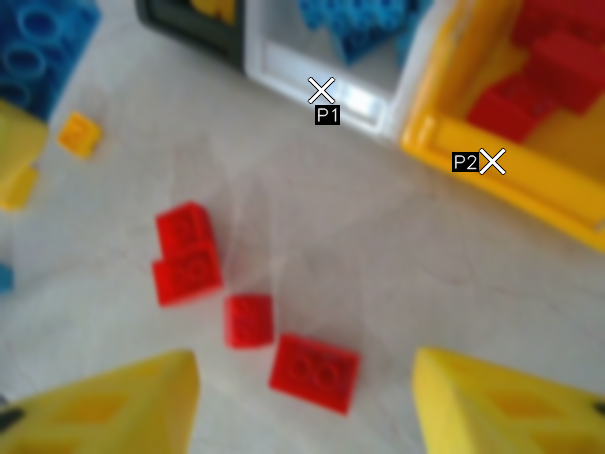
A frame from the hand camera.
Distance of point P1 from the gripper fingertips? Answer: 180mm.
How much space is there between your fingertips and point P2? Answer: 151mm.
